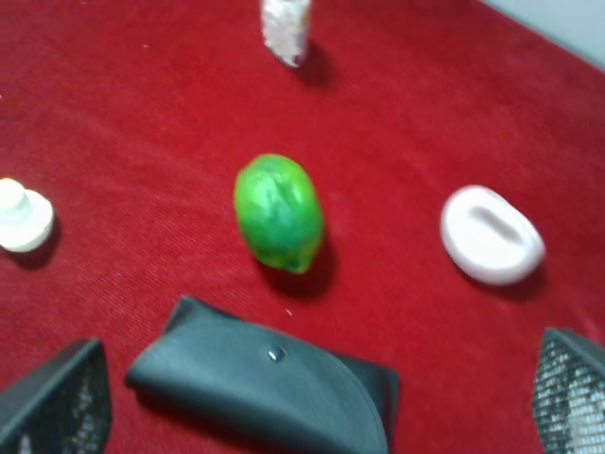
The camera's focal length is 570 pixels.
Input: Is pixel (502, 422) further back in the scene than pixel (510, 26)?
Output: no
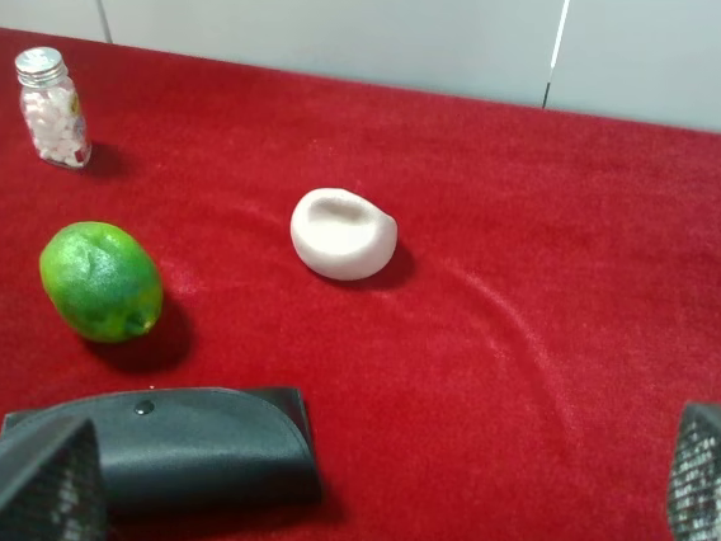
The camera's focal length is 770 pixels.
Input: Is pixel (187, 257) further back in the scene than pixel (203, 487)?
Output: yes
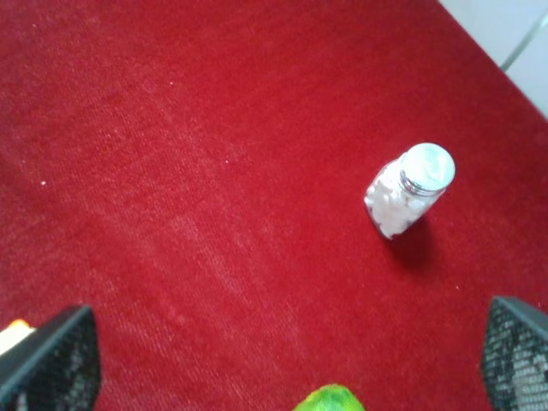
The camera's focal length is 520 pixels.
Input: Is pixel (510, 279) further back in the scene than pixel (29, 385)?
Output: yes
